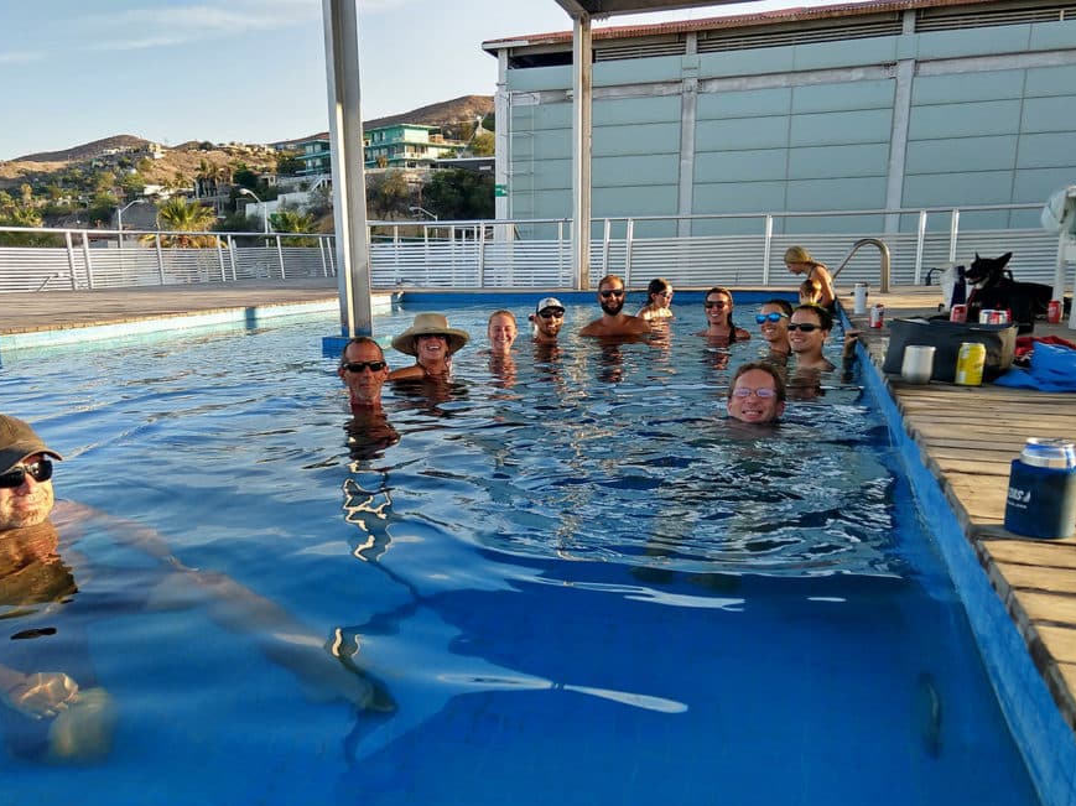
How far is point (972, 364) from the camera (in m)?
4.49
